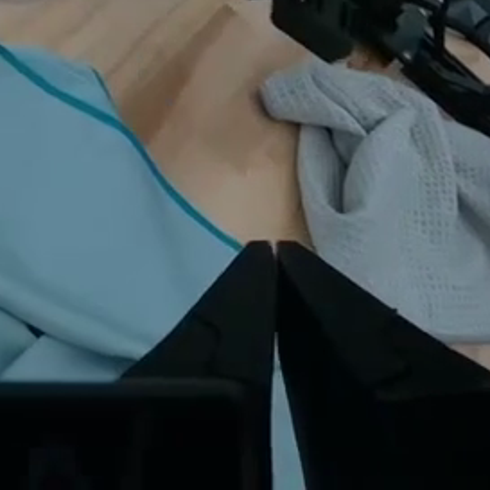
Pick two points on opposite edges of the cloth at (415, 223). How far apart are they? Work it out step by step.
Actual span ≈ 23.5 cm
Edge pixels: (362, 72), (458, 341)
Span in pixels = √((458 − 362)² + (341 − 72)²) = 286 px
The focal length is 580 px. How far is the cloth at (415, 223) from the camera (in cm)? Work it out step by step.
Depth = focal length × actual span ÷ span in pixels = 580 × 23.5 ÷ 286 = 47.7 cm
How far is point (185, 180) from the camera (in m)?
0.385
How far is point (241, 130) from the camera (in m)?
0.437
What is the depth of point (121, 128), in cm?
34.4
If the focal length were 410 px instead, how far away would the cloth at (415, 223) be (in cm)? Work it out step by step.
Depth = focal length × actual span ÷ span in pixels = 410 × 23.5 ÷ 286 = 33.7 cm
